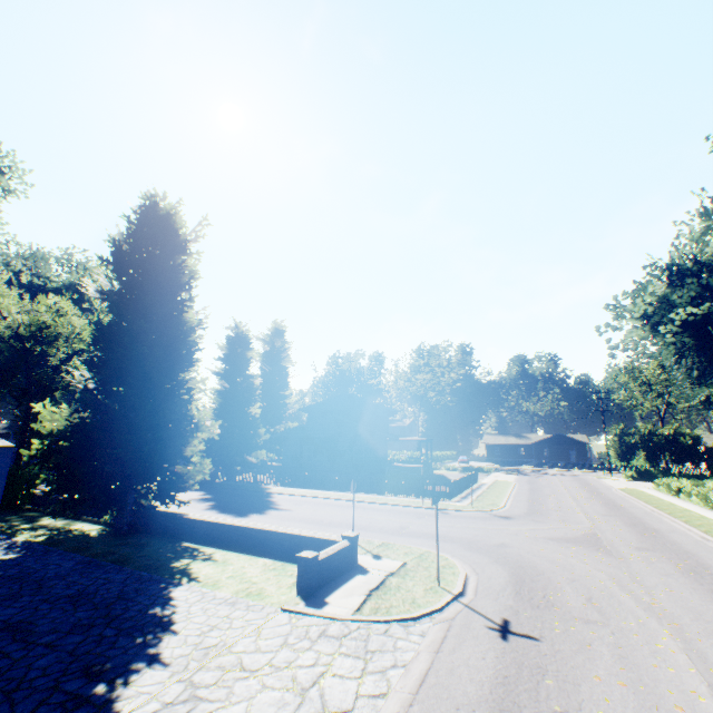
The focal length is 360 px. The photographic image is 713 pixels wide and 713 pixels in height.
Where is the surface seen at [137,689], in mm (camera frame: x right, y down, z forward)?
(-3490, 5302, 5684)

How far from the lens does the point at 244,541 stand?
13.3 metres

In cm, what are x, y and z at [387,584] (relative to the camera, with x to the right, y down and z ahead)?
(85, 630, 985)

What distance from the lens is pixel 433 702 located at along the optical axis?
5.47 metres

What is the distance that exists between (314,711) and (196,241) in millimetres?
19857

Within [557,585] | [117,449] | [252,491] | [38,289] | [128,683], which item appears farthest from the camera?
[38,289]

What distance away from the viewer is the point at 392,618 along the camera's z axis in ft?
26.0

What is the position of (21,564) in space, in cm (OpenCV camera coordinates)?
(-1042, 647, 1109)

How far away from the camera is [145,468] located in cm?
1437

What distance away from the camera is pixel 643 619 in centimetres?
830

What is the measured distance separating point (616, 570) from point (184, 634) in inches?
502

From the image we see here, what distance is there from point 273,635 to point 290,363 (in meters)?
60.3

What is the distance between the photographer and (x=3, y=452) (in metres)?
15.3

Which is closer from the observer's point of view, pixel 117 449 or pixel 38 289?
pixel 117 449

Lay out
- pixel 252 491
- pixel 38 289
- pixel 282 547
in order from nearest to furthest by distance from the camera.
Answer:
pixel 282 547
pixel 252 491
pixel 38 289

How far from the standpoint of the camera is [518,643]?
283 inches

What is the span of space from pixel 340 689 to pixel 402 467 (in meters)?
41.5

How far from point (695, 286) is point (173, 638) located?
27.4m

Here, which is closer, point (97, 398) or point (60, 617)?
point (60, 617)

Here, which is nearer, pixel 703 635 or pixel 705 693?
pixel 705 693

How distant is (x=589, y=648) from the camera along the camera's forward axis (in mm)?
7047

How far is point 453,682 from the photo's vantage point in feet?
19.5

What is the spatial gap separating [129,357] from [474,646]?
15516 millimetres
